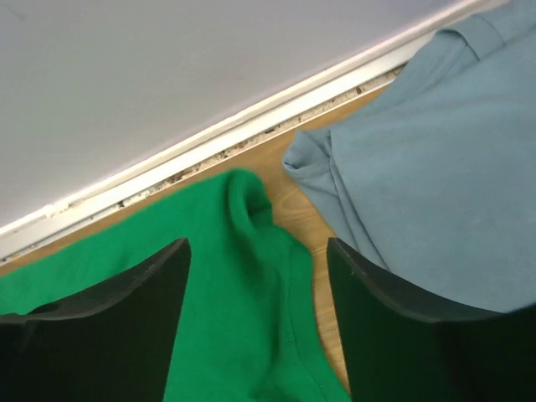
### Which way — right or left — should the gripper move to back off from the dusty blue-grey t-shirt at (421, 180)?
left

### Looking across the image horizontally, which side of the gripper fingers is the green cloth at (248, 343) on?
left

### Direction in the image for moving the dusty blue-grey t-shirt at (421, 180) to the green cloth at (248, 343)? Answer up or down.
down

